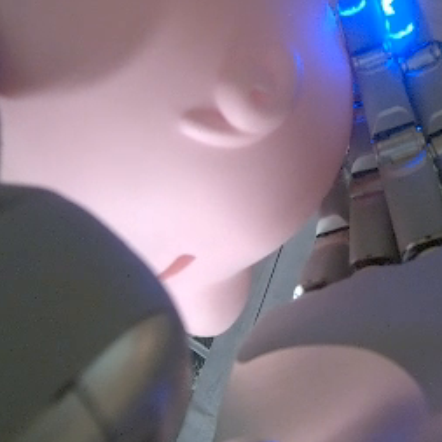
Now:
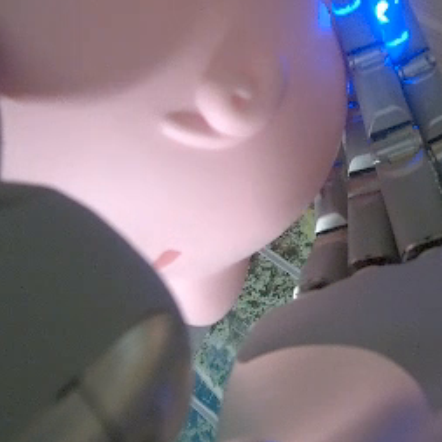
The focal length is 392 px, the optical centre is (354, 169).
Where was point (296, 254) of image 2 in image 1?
hidden
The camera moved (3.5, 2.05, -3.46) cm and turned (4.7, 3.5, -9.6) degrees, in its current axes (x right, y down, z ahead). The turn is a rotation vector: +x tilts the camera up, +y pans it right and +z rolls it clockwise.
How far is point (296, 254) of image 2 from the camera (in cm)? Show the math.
Match in image 1: hidden, so can't triangulate
Estimated depth ≈ 52.9 cm
